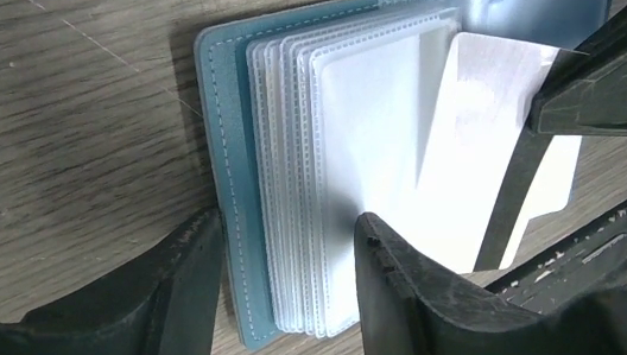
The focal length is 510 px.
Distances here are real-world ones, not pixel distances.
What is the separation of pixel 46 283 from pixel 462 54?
132 mm

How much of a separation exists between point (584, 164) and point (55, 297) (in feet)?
0.767

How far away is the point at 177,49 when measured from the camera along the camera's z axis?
12.4cm

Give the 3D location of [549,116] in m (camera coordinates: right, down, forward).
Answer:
(0.073, -0.019, 0.161)

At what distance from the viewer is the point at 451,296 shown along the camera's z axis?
0.270 feet

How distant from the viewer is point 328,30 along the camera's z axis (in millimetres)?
128

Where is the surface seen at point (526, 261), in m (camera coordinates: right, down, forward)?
(0.107, 0.042, 0.263)

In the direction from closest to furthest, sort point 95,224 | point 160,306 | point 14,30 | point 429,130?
1. point 160,306
2. point 14,30
3. point 95,224
4. point 429,130

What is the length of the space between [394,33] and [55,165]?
91mm

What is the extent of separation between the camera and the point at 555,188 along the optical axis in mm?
191

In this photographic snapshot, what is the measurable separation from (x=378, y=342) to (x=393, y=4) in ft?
0.312

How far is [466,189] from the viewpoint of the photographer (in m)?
0.176

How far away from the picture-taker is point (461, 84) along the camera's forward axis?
15.8 cm

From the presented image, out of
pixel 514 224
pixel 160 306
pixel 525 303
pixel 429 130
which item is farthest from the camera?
pixel 525 303

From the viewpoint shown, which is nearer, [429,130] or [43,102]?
[43,102]

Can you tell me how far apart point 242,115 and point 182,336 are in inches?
2.33

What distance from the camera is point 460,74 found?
156 millimetres

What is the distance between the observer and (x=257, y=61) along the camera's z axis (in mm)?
123

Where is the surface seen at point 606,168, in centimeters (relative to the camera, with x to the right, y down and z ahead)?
(14.8, -0.5, 26.3)

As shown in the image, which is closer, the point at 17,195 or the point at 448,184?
the point at 17,195

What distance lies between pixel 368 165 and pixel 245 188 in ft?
0.115

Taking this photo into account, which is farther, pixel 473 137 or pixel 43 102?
pixel 473 137

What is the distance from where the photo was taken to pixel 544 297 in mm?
284
